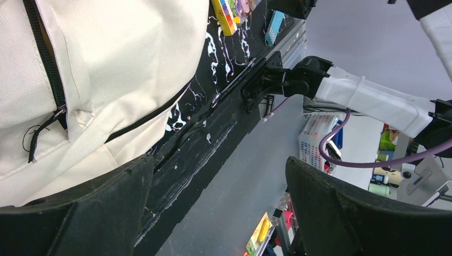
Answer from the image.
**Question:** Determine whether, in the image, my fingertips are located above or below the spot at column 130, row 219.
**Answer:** above

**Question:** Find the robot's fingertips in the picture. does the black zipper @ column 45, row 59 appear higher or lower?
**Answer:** higher

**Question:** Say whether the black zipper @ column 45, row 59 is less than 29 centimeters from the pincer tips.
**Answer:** yes

